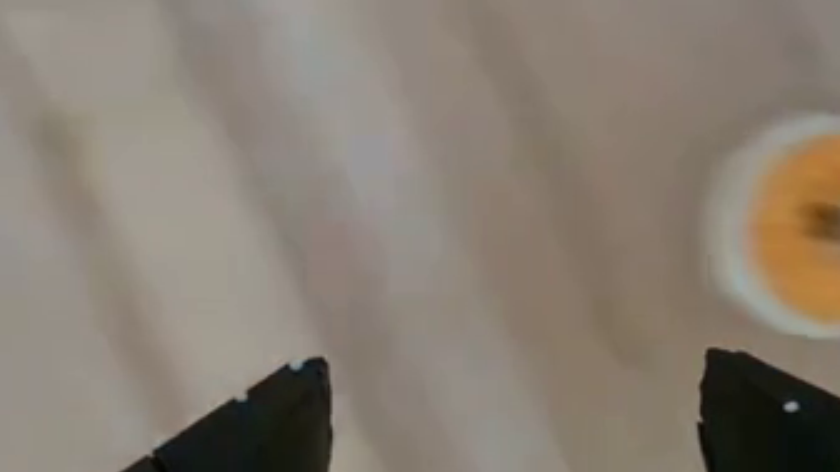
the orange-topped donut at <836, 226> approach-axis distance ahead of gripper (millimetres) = 60
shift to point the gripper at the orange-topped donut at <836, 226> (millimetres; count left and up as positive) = -72, 0
